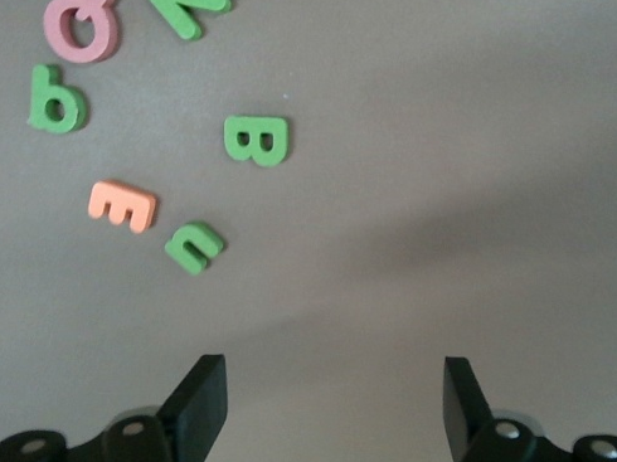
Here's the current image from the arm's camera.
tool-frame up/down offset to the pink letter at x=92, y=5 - 154 mm up
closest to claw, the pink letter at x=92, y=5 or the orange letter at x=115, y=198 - the orange letter
